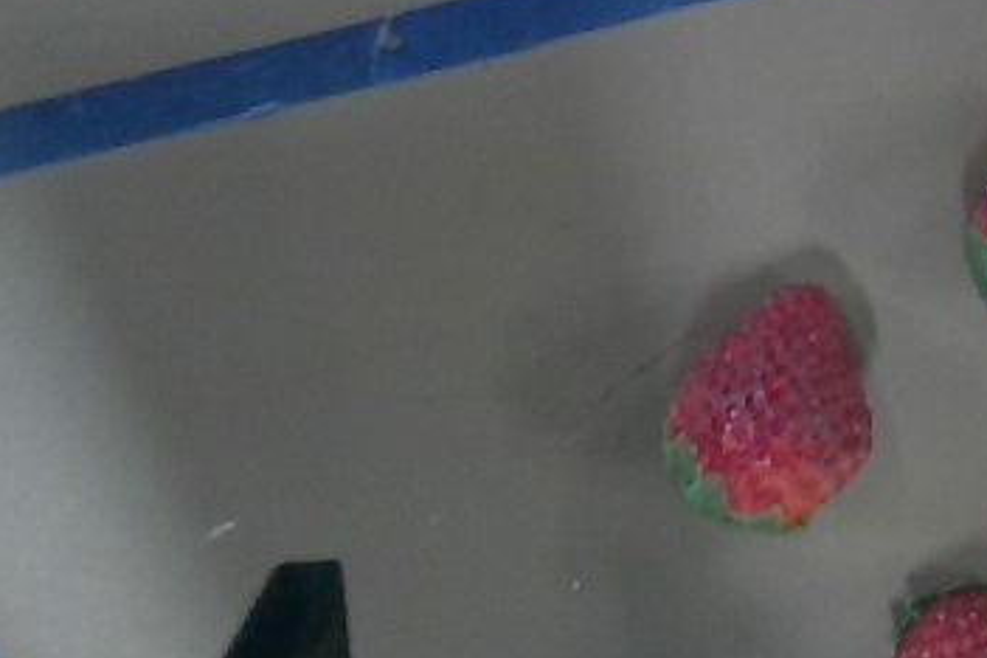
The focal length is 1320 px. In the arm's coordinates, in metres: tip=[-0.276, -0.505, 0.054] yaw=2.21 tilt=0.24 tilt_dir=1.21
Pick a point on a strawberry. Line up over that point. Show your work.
Strawberry: at (769, 426)
Spot straight below the gripper: (682, 406)
Error right in the image ≈ 0.012 m
Error up in the image ≈ 0.000 m
Image right, in the arm's axes = (cos(yaw), sin(yaw)) = (cos(2.21), sin(2.21)) = (-0.597, 0.803)
Image up, in the arm's axes = (-sin(yaw), cos(yaw)) = (-0.803, -0.597)
Move = error right × image right + error up × image up = 0.012 × (-0.597, 0.803) + 0.000 × (-0.803, -0.597) = (-0.007, 0.010) m
New position = tip + move = (-0.276, -0.505) + (-0.007, 0.010) = (-0.283, -0.495) m
Length of the move = √((-0.007)² + 0.010²) = 0.012 m
Already lined up (within 0.02 m)? 0.012 < 0.02, so yes
